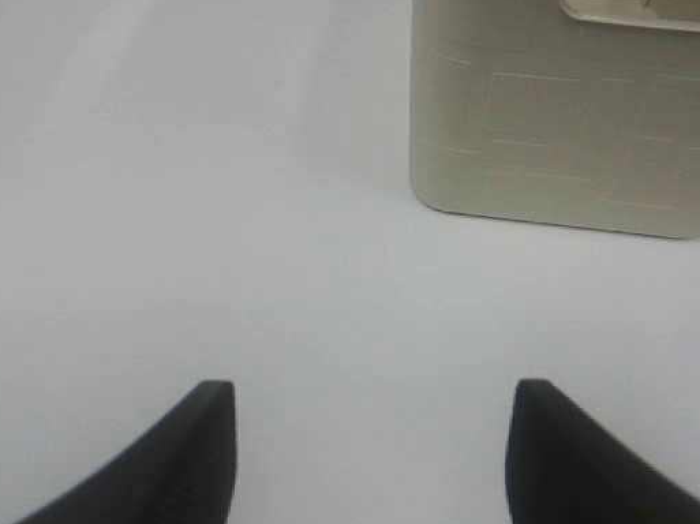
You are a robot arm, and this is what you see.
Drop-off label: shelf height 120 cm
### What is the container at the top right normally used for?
Holding or storing things

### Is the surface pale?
Yes, the surface is a pale whitish grey.

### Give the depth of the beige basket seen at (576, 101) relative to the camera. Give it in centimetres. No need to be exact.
The range from the camera to the beige basket seen at (576, 101) is 37 cm.

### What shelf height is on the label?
120 cm

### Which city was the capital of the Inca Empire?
Cusco was the capital of the Inca Empire.

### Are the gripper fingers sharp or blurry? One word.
Blurry

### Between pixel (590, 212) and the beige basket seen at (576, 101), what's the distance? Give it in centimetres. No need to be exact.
The straight-line distance between pixel (590, 212) and the beige basket seen at (576, 101) is 10 cm.

